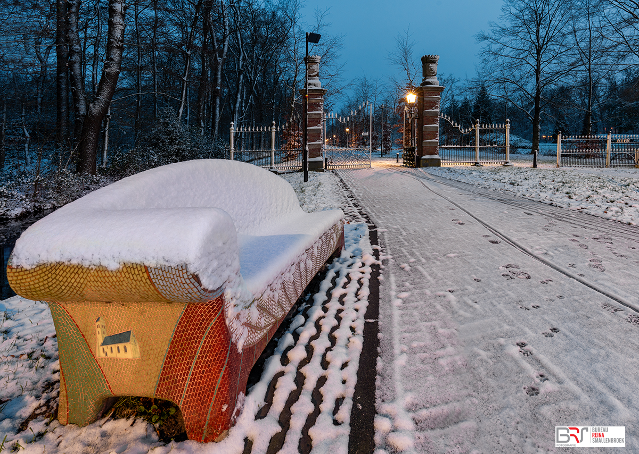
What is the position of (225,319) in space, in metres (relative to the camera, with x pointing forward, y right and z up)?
(1.62, -0.41, -0.41)

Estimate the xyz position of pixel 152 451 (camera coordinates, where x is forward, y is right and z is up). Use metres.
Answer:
(1.61, -0.73, -0.98)

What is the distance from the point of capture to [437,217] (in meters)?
6.75

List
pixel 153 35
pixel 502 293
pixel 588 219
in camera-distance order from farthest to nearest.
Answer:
pixel 153 35 → pixel 588 219 → pixel 502 293

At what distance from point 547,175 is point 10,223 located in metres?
16.2

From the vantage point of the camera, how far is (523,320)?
2.69 meters

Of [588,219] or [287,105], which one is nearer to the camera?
[588,219]

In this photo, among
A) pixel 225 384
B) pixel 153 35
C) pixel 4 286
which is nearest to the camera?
pixel 225 384

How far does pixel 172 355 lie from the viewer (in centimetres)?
164

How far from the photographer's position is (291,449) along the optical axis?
1631 mm

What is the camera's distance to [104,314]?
1.64 metres

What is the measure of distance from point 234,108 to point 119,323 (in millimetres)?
23908

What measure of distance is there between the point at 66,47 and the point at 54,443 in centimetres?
1389

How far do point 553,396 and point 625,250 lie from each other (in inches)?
140

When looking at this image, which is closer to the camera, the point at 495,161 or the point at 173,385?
the point at 173,385

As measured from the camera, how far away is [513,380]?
2.02 m

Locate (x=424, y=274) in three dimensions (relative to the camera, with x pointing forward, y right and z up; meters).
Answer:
(3.84, 1.09, -0.50)

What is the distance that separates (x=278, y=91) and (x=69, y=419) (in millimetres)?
37591

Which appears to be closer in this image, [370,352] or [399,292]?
[370,352]

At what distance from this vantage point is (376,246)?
16.4 ft

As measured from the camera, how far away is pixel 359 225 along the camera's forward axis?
629 centimetres

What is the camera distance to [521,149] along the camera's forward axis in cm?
4038

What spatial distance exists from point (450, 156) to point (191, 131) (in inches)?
668
